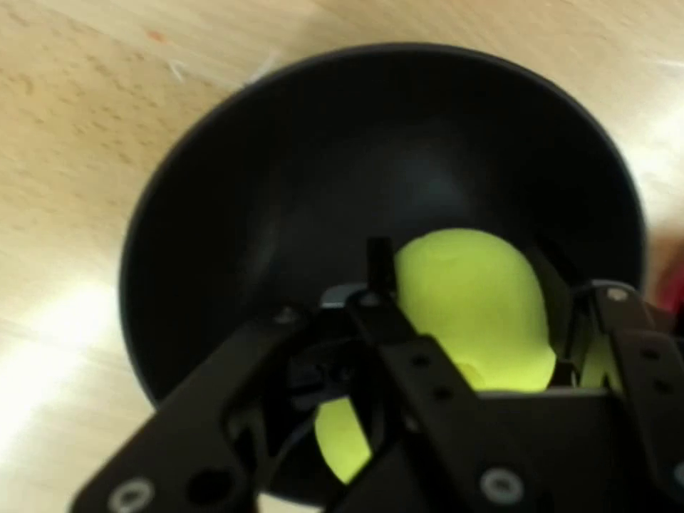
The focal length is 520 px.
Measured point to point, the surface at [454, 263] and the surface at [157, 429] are 90 mm apart.
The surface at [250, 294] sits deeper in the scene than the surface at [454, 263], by 74 mm.
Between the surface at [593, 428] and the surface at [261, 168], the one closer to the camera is the surface at [593, 428].
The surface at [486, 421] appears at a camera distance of 76 mm.
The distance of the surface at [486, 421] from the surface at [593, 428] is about 21 mm.
